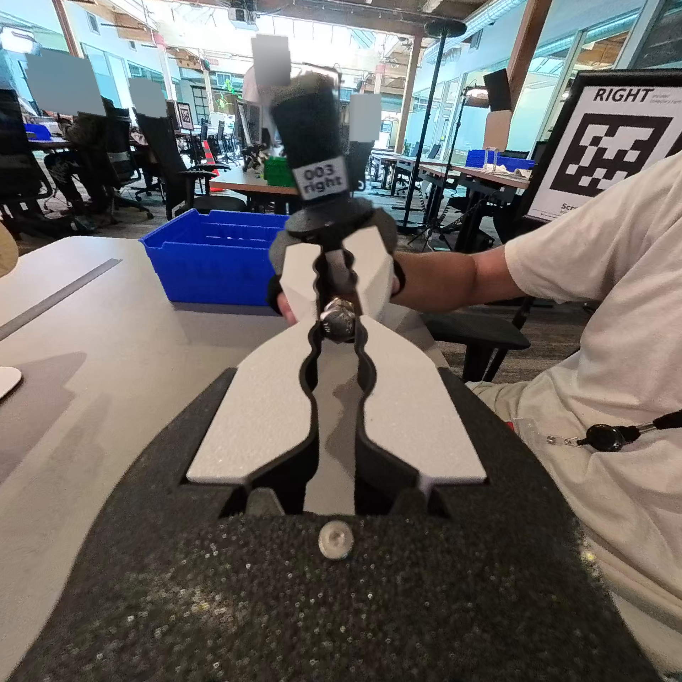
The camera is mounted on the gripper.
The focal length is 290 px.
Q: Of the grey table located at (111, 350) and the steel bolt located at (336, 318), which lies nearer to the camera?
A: The steel bolt sits closer.
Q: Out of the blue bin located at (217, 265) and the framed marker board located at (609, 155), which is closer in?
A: Looks like the blue bin.
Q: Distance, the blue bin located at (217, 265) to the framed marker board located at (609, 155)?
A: Close to 84.6 centimeters.
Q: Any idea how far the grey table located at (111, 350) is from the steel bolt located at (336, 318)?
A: 37.2 centimeters or so.
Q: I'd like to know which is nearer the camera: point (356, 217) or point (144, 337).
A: Point (356, 217) is closer.
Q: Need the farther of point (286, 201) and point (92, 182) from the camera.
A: I think point (92, 182).
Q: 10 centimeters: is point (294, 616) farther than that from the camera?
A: Nope
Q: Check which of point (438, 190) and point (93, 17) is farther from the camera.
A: Point (93, 17).
